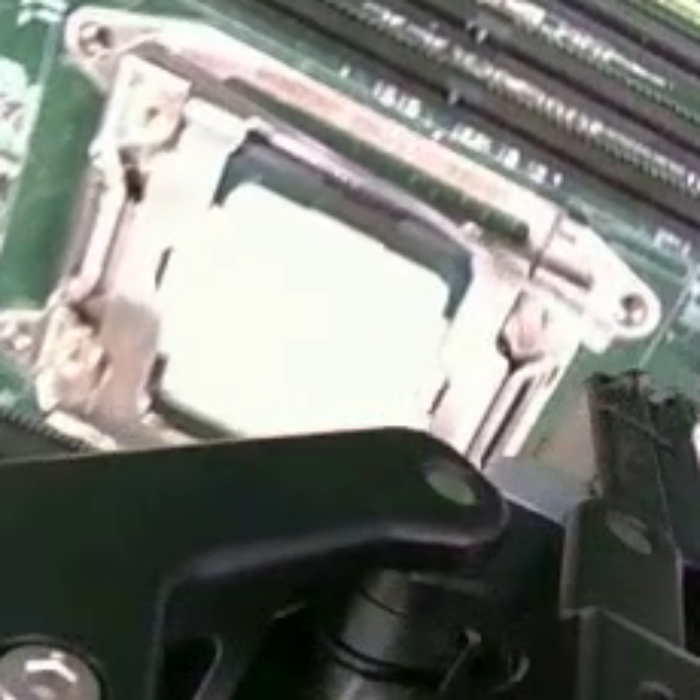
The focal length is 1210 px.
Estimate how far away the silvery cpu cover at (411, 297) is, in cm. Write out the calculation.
Physical span ≈ 8.9 cm
Edges: (80, 216), (606, 346)
Span in pixels = √((606 - 80)² + (346 - 216)²) = 542 px
Depth = focal length · physical span / span in pixels = 1210 · 8.9 / 542 = 19.9 cm
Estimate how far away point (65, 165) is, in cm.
19.7
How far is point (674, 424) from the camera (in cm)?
15.7
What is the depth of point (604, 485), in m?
0.133
